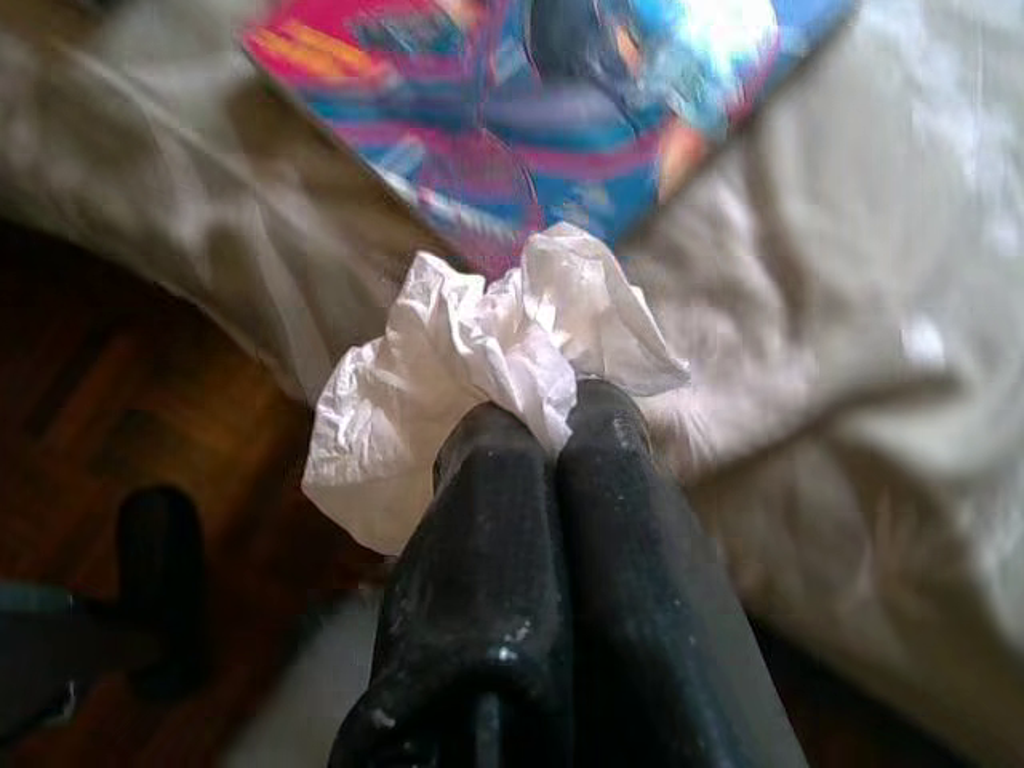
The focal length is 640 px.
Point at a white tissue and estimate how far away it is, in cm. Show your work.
Position in the image: (436, 372)
Opposite edges: (308, 462), (624, 276)
Size in the image = √((624 − 308)² + (462 − 276)²) = 367 px
True size ≈ 6.3 cm
Distance = focal length × true size / size in the image = 640 × 6.3 / 367 = 11.0 cm
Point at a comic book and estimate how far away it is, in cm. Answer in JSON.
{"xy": [514, 119], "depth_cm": 20.6}
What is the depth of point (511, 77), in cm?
20.8
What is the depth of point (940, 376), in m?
0.226
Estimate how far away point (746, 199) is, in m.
0.218
